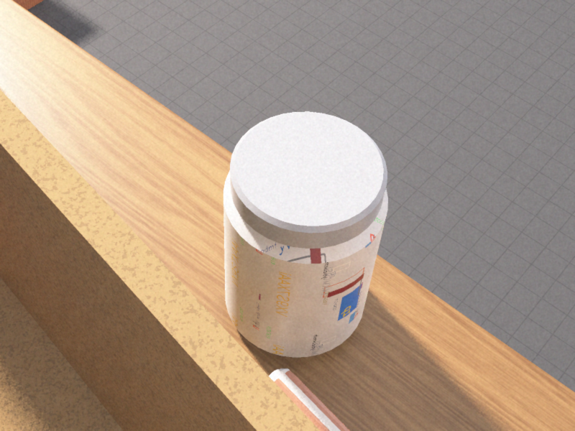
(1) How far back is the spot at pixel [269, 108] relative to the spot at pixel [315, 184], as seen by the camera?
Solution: around 107.1 centimeters
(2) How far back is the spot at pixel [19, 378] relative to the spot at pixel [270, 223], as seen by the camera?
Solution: around 6.7 centimeters
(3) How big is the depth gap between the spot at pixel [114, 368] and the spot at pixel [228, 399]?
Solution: around 10.2 centimeters
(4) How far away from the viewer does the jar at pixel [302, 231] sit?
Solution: around 33.6 centimeters
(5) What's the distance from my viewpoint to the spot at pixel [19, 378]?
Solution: around 40.4 centimeters
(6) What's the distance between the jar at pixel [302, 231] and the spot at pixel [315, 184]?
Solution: around 2.4 centimeters
